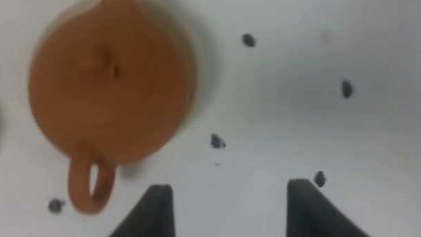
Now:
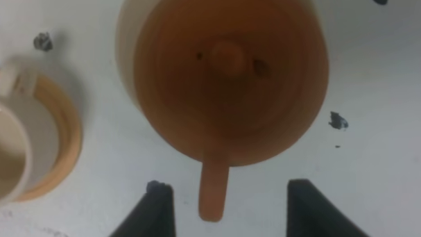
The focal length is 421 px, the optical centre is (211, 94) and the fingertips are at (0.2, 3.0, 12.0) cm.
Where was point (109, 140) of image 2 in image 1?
[18, 161]
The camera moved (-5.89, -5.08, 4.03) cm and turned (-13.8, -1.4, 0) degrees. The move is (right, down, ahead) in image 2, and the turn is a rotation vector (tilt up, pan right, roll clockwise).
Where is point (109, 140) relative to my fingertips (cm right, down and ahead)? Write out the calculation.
In image 1: (18, 161)
Lens distortion: small
Without the rotation = (18, 161) rotated by (13.8, 1.4, 0) degrees = (32, 59)
Shift in y = 59 − 140 = -81 px
Pixels from centre = 59 − 94 = -35 px
Depth = (focal length × move down − pixels from centre × move ahead) ÷ shift = (421 × (-5.08) − (-35) × 4.03) ÷ (-81) = (-2138.68 − (-141.05)) ÷ (-81) = -1997.63 ÷ (-81) = 24.7 cm
Right of the camera = (x − centre x) × depth ÷ focal length = (109 − 211) × 24.7 ÷ 421 = -6.0 cm
Down from the camera = (y − centre y) × depth ÷ focal length = (140 − 94) × 24.7 ÷ 421 = 2.7 cm
Offset = (right, down, depth) − fingertips = (-6.0, 2.7, 24.7) − (0.2, 3.0, 12.0) = (-6.2, -0.3, 12.7) cm
Between the fingers? no
